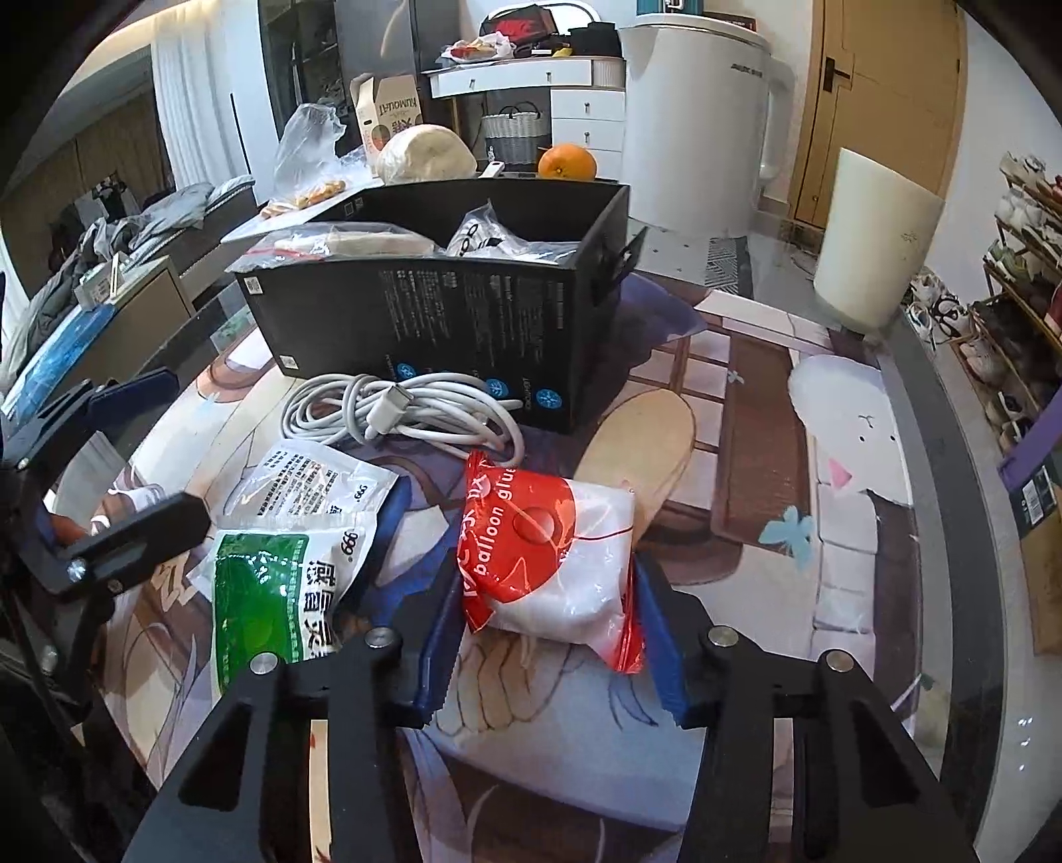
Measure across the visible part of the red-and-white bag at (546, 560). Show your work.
Real size ≈ 4.9 cm
Opposite edges: (459, 538), (632, 583)
Apparent size = √((632 - 459)² + (583 - 538)²) = 179 px
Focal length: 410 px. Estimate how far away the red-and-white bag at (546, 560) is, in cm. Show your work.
Depth = focal length · real size / apparent size = 410 · 4.9 / 179 = 11.2 cm
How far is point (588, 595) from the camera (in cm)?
10.1
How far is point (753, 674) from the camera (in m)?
0.07
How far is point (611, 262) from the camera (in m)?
0.16
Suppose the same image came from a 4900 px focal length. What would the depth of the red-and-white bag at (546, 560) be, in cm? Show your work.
Depth = focal length · real size / apparent size = 4900 · 4.9 / 179 = 134.1 cm
